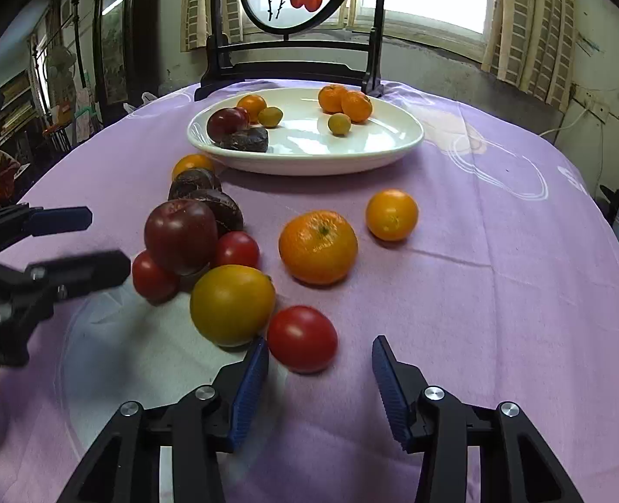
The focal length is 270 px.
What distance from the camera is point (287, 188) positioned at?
21.3 centimetres

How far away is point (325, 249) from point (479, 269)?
112 mm

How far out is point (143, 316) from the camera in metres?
0.13

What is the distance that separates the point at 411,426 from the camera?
6.1 cm

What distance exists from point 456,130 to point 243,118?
288 mm

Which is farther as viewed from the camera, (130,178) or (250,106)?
(250,106)

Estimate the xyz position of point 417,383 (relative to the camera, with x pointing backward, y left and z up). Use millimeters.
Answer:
(-78, -37, -45)

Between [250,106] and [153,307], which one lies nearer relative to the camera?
[153,307]

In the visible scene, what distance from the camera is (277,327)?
10.7 centimetres

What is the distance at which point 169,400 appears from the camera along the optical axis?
0.332ft

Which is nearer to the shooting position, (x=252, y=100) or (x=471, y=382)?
(x=471, y=382)

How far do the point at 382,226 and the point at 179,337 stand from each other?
13.4 centimetres

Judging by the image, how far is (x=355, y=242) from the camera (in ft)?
0.47

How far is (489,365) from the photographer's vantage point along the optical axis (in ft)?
0.36

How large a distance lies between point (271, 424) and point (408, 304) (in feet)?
0.31

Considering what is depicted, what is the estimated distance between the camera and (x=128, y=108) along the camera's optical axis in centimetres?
92.3

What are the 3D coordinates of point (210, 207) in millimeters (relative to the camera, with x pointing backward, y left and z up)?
(-144, 57, 26)
